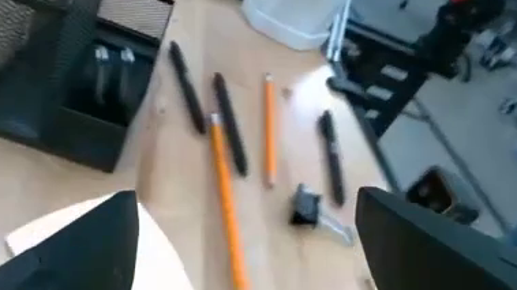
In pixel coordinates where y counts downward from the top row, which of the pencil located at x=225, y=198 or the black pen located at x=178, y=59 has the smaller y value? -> the black pen
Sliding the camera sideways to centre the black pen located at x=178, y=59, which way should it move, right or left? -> left
